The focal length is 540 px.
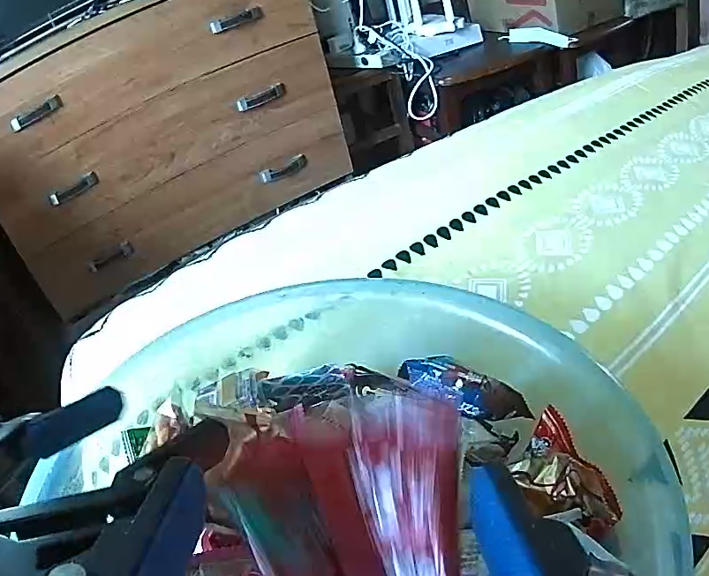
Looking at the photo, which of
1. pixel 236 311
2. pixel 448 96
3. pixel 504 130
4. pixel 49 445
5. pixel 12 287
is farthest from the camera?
pixel 448 96

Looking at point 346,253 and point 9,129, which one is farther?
point 9,129

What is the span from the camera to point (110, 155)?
3.286 feet

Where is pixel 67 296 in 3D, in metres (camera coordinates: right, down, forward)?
(-0.648, 0.011, 1.100)

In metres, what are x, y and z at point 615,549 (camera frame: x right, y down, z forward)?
(0.122, 0.118, 0.207)

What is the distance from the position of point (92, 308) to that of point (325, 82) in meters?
0.737

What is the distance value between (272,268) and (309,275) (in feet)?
0.147

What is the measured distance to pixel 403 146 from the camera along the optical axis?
149.7 cm

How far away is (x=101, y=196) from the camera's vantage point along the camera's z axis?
103.4 centimetres

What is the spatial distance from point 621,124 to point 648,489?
606mm

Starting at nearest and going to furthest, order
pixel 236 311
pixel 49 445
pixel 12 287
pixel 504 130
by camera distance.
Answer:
pixel 49 445
pixel 236 311
pixel 504 130
pixel 12 287

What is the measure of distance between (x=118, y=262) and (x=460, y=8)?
1195 millimetres

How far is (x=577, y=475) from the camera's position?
23.1 centimetres

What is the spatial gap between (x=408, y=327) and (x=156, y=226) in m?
0.921

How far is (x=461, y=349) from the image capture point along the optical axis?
0.336 metres

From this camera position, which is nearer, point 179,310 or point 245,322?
point 245,322

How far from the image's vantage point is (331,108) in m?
1.192

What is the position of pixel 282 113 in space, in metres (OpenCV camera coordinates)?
(-0.157, -0.387, 1.141)

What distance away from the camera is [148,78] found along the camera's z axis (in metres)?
0.962

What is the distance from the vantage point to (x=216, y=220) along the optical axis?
3.906 ft

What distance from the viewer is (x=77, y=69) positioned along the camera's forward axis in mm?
879

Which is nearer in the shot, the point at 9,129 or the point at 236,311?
the point at 236,311

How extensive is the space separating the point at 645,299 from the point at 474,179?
25.9 cm
